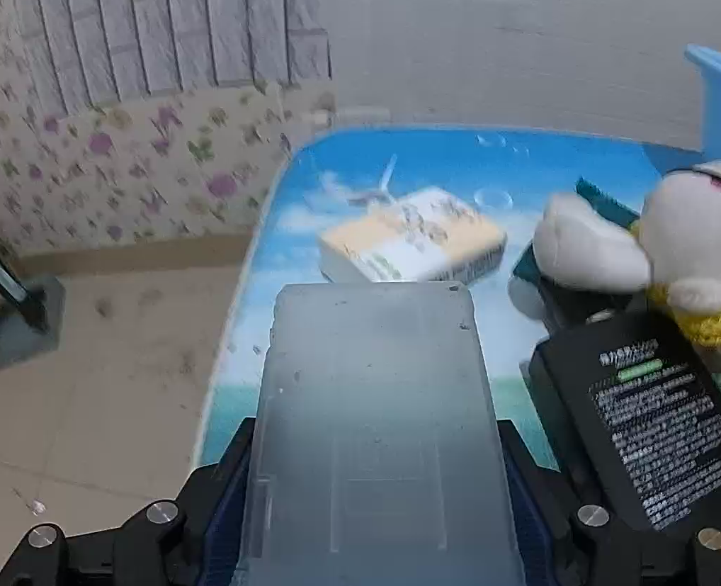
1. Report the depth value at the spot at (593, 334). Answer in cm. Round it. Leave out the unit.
12
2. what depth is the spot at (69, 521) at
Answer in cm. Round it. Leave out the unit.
60
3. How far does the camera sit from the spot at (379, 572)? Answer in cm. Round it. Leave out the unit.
7
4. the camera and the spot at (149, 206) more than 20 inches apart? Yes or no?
Yes
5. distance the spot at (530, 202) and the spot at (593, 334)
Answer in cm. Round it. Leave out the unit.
12
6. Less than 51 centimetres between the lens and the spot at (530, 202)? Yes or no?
Yes
